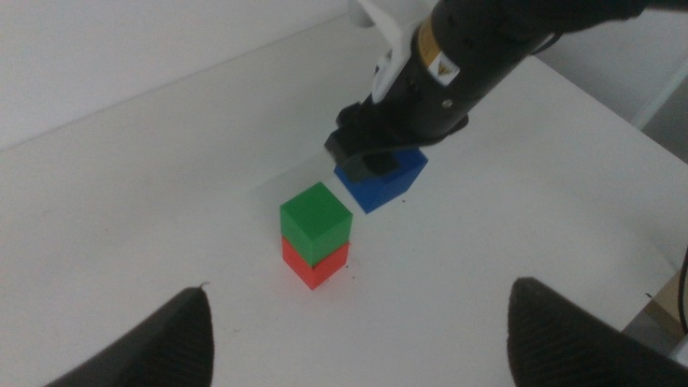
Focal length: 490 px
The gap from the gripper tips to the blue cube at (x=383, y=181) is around 27.2cm.
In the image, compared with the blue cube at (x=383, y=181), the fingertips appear lower.
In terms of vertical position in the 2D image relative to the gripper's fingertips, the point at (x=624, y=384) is further down.
